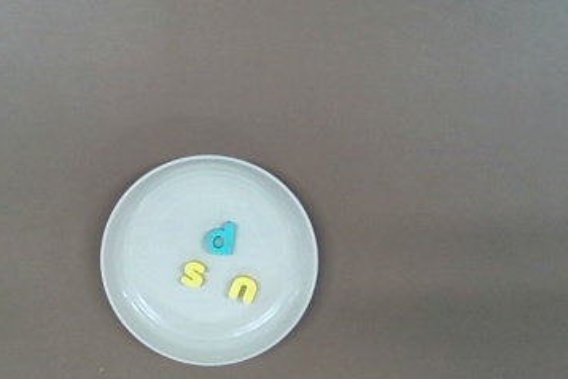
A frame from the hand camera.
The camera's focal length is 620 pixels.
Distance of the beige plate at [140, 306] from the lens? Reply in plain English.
About 0.585 m.
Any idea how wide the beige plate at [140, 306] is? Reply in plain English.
Probably around 0.200 m.
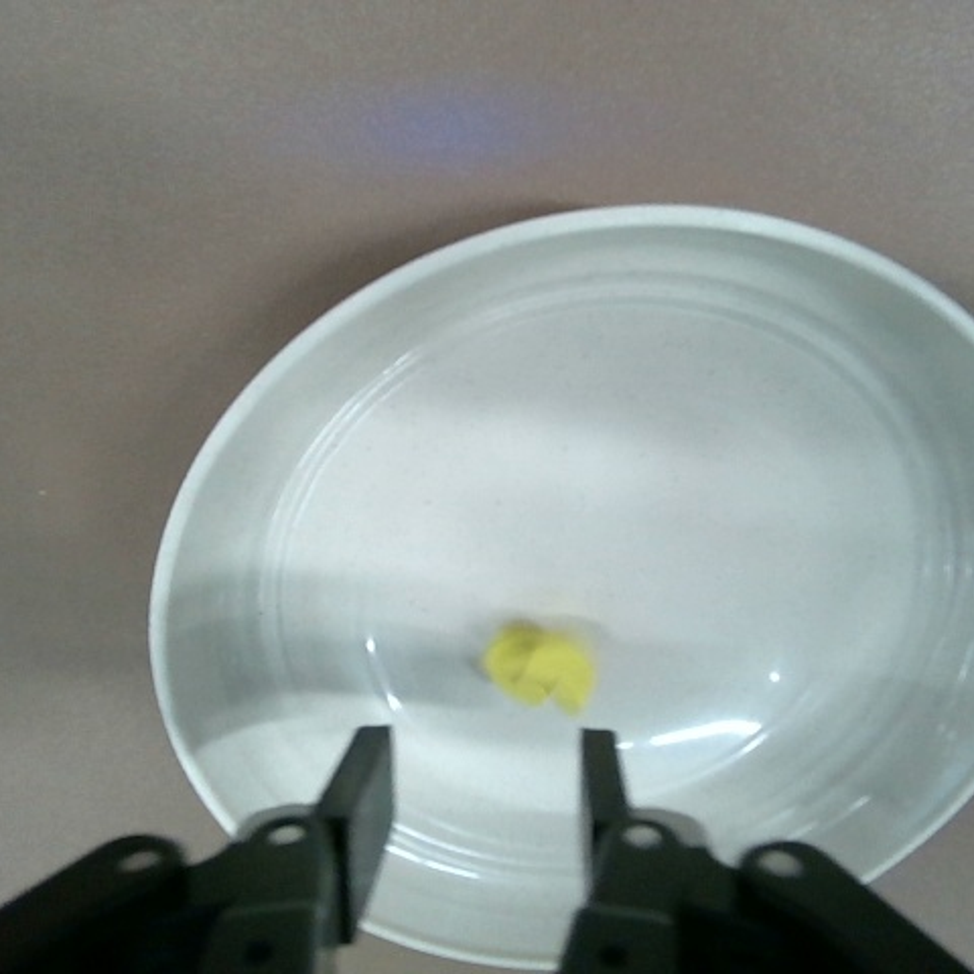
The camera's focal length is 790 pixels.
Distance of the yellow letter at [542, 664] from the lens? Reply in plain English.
About 0.185 m.
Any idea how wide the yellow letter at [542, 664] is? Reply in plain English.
Probably around 0.020 m.
